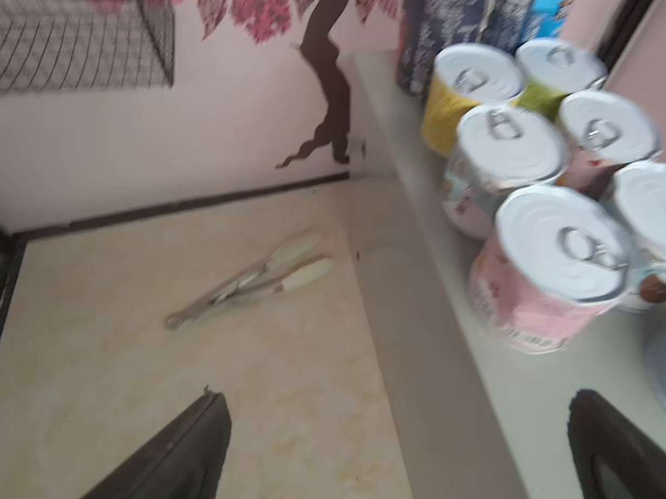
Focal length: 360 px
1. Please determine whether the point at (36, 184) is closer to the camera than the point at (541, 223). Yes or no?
no
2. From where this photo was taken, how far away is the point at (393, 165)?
Its depth is about 303 millimeters.
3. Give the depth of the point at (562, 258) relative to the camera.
It's roughly 174 millimeters from the lens.
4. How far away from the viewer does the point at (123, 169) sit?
It's roughly 675 millimeters from the lens.
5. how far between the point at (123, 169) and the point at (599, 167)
I get 705 millimeters.
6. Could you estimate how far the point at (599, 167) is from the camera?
It's about 221 millimeters away.
